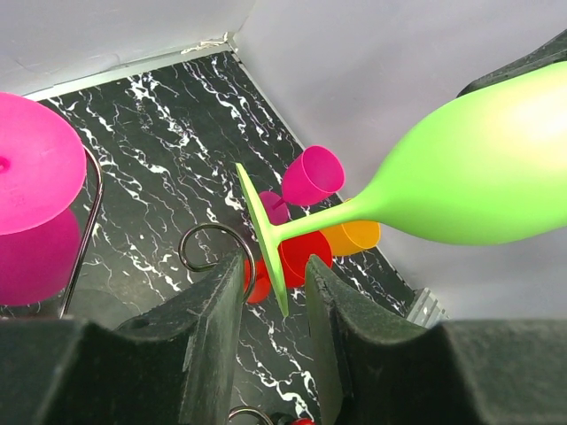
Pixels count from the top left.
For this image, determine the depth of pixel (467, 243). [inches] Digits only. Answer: 6.7
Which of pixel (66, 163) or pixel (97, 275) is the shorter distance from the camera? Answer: pixel (66, 163)
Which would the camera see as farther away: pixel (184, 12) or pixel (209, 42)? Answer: pixel (209, 42)
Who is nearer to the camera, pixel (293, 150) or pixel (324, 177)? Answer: pixel (324, 177)
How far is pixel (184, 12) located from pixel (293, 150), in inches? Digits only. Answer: 13.3
